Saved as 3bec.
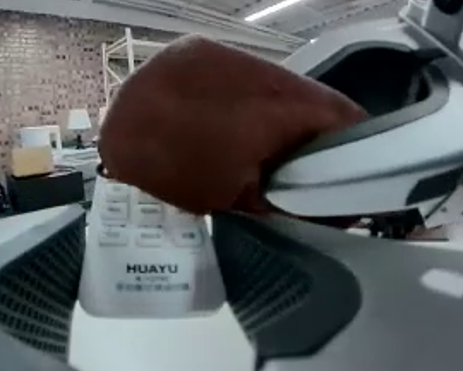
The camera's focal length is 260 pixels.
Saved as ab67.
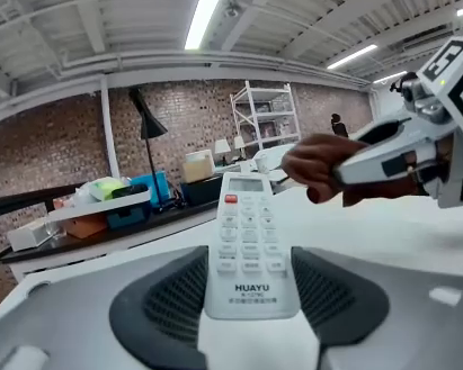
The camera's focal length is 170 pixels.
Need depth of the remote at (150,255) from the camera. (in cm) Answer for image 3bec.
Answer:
The range from the camera to the remote at (150,255) is 9.6 cm.
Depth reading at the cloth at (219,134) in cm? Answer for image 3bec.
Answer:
The cloth at (219,134) has a depth from the camera of 9.9 cm.
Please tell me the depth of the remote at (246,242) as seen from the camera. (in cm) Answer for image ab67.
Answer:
The camera's distance to the remote at (246,242) comes out to 10.3 cm.
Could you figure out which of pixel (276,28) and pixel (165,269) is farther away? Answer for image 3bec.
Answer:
When pixel (276,28) and pixel (165,269) are compared by camera distance, the farther is pixel (276,28).
